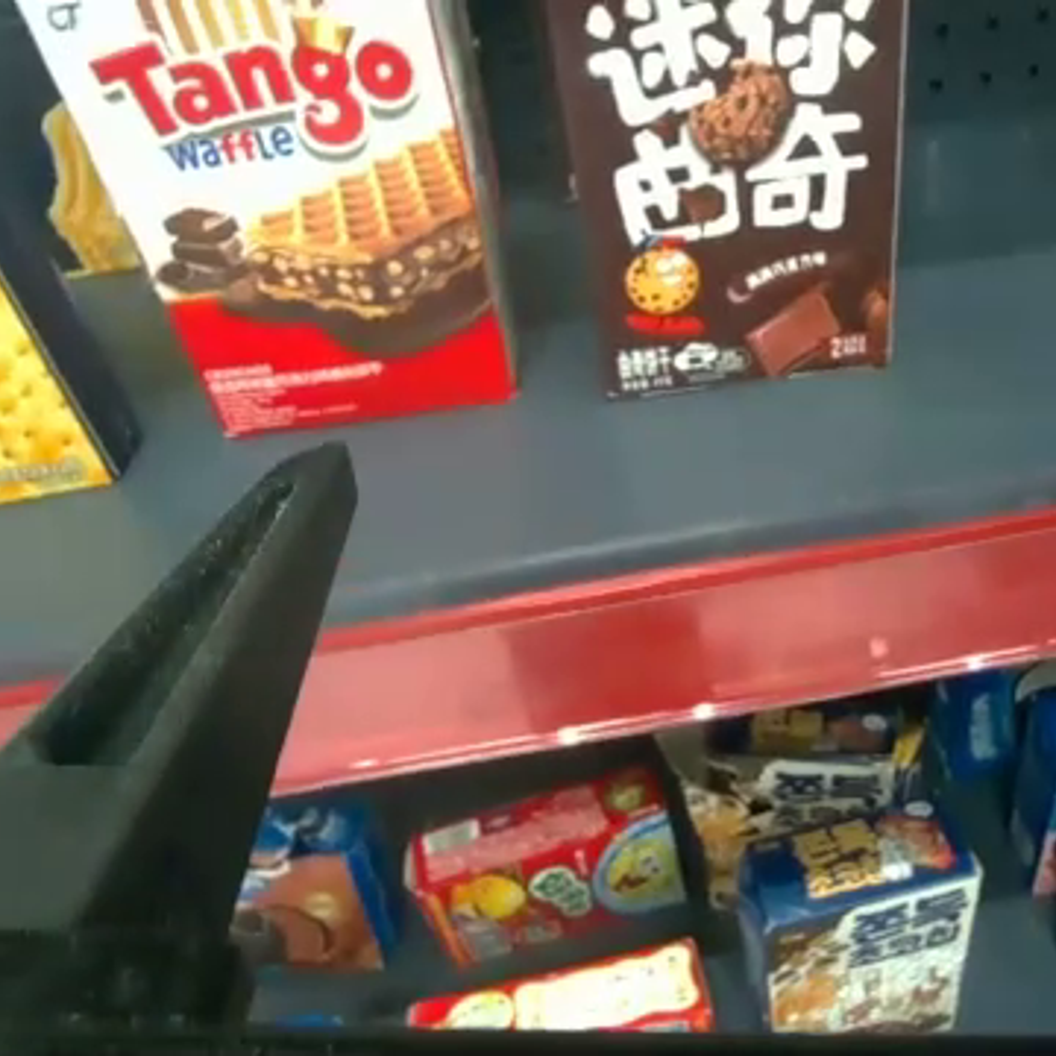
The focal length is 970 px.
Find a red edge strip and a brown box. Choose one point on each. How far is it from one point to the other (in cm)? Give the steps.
Red edge strip: at (629, 655), depth ≈ 25.3 cm
Brown box: at (731, 98), depth ≈ 25.2 cm
Difference across the image ≈ 14.8 cm
Depth difference = 25.3 - 25.2 = 0.1 cm
Distance = √(difference across the image² + depth difference²) = √(14.8² + 0.1²) = 14.8 cm
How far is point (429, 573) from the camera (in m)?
0.252
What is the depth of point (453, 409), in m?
0.314
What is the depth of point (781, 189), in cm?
26.9
